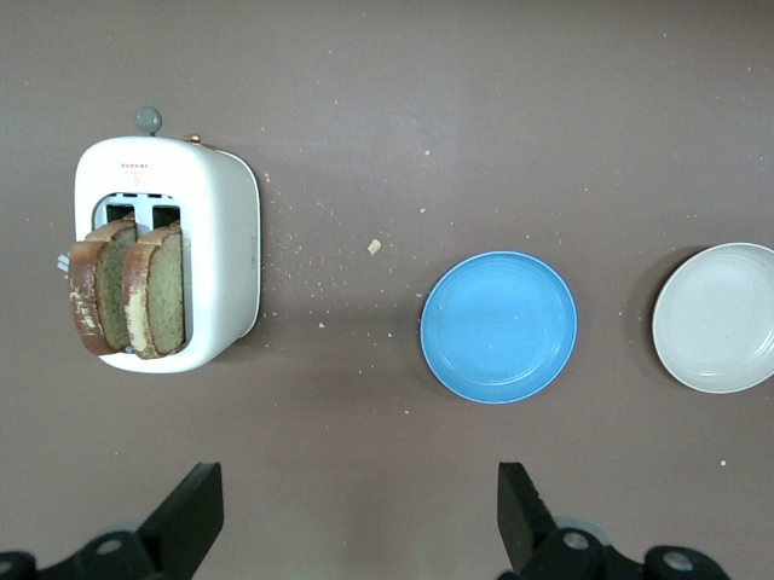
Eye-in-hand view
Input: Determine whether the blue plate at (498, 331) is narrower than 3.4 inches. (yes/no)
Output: No
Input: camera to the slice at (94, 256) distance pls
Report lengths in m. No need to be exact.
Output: 0.37 metres
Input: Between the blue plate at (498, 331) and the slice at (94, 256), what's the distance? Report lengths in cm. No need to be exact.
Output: 45 centimetres
